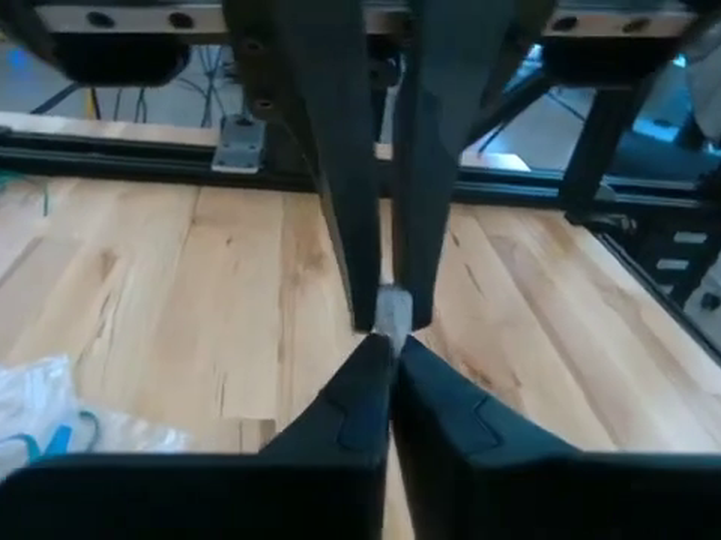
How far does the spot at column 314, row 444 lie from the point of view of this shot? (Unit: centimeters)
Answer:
5.9 cm
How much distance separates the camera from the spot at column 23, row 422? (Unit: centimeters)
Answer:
26.5 cm
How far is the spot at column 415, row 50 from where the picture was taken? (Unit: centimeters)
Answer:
11.0 cm
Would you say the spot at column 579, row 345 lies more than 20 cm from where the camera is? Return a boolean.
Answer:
true
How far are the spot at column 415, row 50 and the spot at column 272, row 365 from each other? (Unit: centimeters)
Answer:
26.7 cm
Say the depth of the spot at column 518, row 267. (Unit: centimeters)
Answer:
49.3 cm
